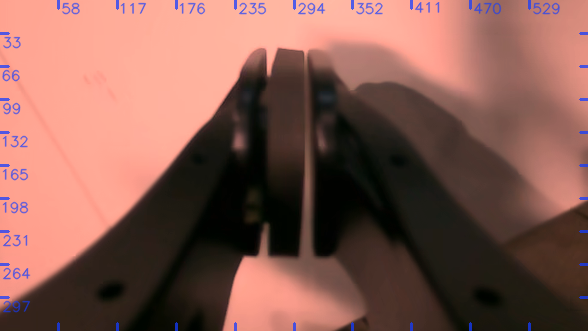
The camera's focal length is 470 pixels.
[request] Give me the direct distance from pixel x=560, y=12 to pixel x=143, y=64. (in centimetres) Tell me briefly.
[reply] I'd say 14.0 cm.
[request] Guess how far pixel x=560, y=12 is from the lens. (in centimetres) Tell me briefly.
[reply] 12.5 cm or so.
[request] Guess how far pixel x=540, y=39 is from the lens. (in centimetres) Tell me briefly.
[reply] Approximately 12.8 cm.
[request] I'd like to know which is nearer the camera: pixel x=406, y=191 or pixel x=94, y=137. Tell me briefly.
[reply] Pixel x=406, y=191, I think.
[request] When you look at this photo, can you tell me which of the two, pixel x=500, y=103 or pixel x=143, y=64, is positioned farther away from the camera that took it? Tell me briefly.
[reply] My answer is pixel x=143, y=64.
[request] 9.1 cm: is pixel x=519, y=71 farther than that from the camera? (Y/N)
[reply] Y
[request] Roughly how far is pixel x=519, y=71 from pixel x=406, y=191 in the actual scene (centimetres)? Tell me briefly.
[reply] That's roughly 7.8 cm.
